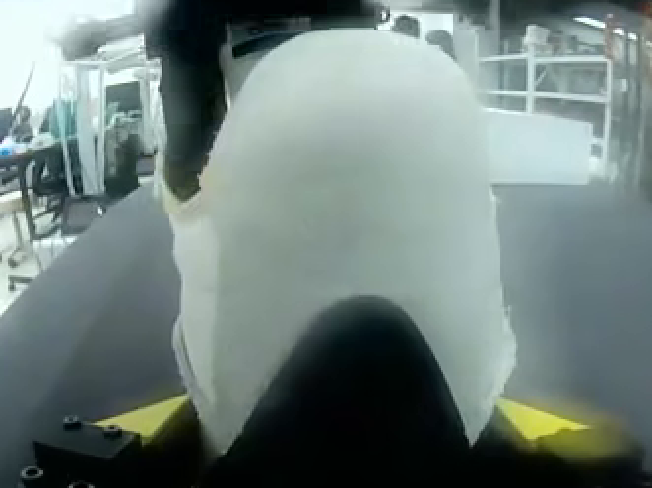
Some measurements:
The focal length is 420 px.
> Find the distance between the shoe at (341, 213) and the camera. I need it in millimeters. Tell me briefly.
That's 74 mm.
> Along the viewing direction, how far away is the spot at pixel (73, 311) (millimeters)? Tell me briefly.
Roughly 214 mm.
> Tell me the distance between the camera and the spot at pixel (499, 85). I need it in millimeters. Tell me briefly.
Close to 4448 mm.
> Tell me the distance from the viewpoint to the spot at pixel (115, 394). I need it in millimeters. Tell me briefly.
Somewhere near 148 mm.
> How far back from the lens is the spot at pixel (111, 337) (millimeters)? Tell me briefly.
Looks like 189 mm.
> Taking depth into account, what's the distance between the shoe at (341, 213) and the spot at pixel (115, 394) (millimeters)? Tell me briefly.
~135 mm
